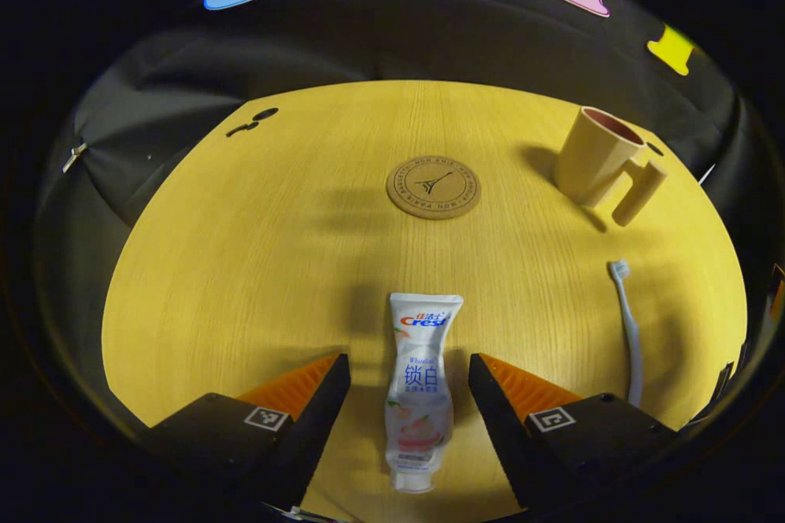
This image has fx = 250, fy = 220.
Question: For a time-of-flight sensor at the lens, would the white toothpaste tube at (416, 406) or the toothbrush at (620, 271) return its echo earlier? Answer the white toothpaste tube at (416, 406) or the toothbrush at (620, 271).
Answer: the white toothpaste tube

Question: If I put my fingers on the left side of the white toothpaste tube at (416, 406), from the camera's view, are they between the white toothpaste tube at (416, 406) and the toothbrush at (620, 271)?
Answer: no

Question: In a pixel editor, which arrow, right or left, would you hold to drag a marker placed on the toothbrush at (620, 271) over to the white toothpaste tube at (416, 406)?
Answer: left

